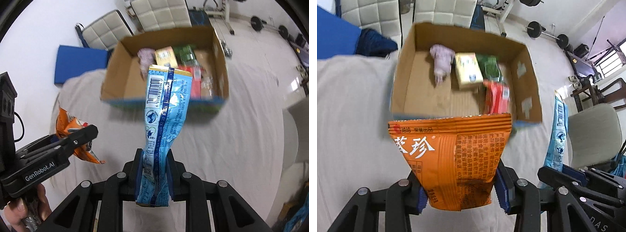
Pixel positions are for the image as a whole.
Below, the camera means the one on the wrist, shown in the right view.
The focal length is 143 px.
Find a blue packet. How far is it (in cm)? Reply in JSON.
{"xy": [557, 131], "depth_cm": 14.4}
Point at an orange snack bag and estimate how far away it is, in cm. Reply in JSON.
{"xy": [451, 155], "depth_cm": 7.8}
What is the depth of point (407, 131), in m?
0.080
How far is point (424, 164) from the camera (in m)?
0.078
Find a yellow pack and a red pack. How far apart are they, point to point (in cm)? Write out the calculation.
Yellow pack: at (468, 71), depth ≈ 36.2 cm
Red pack: at (497, 96), depth ≈ 35.6 cm
Offset across the image ≈ 10.1 cm
Depth offset = 36.2 − 35.6 = 0.6 cm
Total distance = √(offset across the image² + depth offset²) = √(10.1² + 0.6²) = 10.1 cm
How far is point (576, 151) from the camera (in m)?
0.783
